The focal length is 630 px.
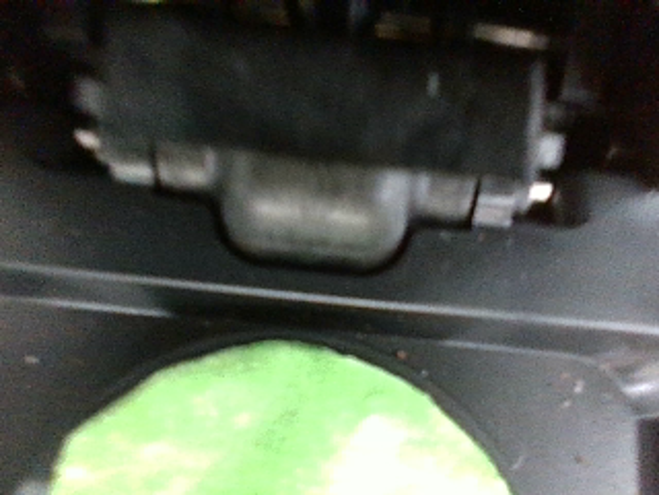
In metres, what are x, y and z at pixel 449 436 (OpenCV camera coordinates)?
(0.012, 0.021, 0.071)

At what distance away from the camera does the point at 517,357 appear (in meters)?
0.082

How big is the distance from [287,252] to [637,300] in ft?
0.139

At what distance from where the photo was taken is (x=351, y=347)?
0.076 metres

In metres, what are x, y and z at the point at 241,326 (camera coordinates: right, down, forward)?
(-0.012, 0.010, 0.080)

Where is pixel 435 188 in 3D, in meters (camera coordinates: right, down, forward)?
(0.011, -0.007, 0.073)

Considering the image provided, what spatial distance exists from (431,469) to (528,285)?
2.4cm

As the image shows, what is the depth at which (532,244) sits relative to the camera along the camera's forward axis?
0.252ft

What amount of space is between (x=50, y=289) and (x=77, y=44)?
3.2 centimetres

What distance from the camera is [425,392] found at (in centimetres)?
7.4

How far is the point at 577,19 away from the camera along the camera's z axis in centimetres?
8.3

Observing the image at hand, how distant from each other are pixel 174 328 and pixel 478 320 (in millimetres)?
37

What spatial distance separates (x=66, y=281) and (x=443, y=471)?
0.047 m

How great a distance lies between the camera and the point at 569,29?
0.083 metres

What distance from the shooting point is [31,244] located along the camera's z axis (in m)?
0.071

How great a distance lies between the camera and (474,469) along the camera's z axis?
0.070 m

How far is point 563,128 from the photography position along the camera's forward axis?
3.59 inches
